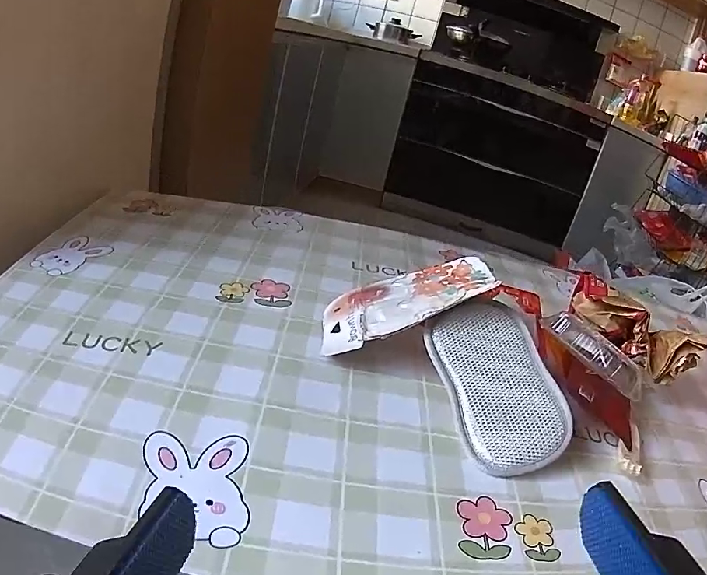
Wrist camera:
Q: does the camera sit more than 690 mm from the table near (x=92, y=378)
A: No
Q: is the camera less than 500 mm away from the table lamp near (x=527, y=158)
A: No table lamp in view, so I can't say.
Q: Please compare the surface at (x=70, y=235) and the red-and-white packet near (x=411, y=304) and say which is nearer to the camera. Tell me briefly.
A: It looks like the red-and-white packet near (x=411, y=304) is nearer.
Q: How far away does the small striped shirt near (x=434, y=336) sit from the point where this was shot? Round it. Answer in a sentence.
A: I don't see the small striped shirt anywhere in the frame.
Q: Judge whether the surface at (x=243, y=83) lies more than 2000 mm away from the camera.
A: No
